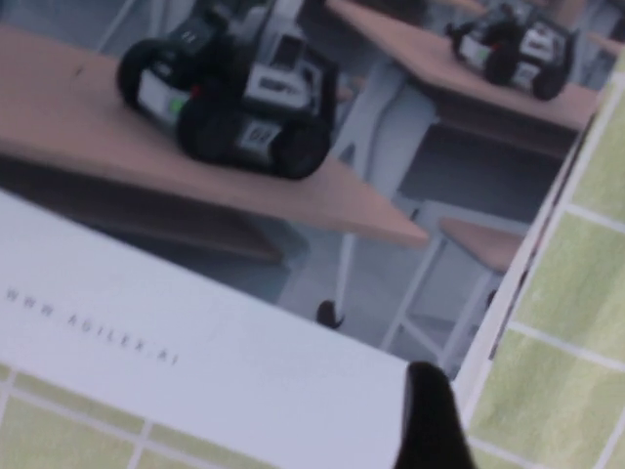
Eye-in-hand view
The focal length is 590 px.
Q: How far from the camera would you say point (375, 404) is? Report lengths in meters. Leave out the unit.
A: 0.190
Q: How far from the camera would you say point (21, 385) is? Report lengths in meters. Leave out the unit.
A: 0.194
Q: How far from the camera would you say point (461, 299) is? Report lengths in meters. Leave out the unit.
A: 0.187
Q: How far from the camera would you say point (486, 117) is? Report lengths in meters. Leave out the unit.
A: 0.181
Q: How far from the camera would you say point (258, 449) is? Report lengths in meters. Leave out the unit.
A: 0.193
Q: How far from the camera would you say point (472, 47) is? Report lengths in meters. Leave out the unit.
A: 0.179
